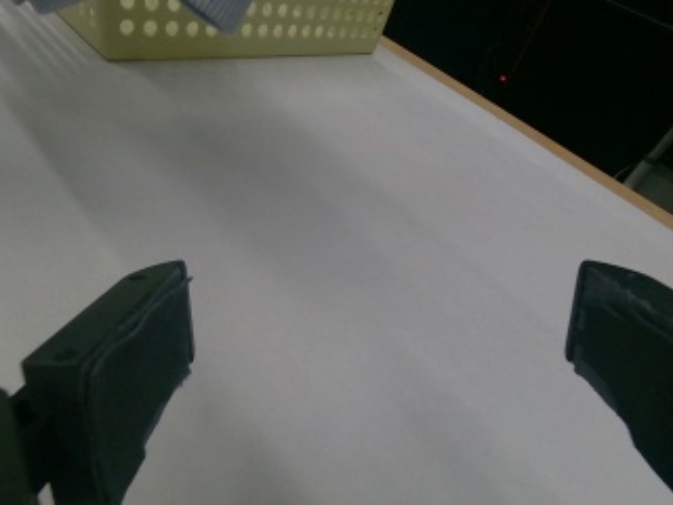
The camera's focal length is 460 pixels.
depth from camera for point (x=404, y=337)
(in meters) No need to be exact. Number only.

0.19

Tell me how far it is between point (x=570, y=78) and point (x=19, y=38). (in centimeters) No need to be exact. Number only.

179

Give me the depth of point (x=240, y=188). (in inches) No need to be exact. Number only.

9

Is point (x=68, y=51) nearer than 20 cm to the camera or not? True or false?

False.

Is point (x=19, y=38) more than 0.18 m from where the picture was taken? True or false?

True.

